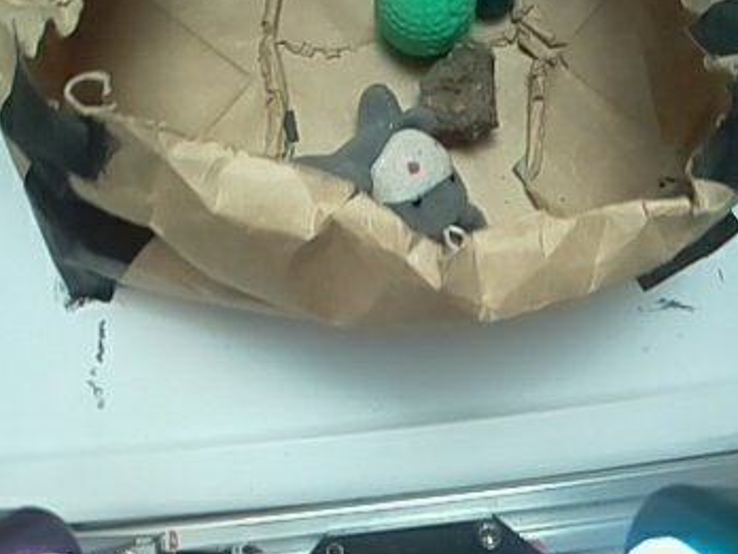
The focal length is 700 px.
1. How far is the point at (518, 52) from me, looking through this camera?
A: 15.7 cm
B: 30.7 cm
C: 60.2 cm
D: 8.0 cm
B
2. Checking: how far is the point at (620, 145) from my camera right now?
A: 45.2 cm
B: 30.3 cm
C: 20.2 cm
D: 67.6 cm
B
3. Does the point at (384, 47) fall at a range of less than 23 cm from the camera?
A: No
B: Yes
A
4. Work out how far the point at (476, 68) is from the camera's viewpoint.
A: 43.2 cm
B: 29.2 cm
B
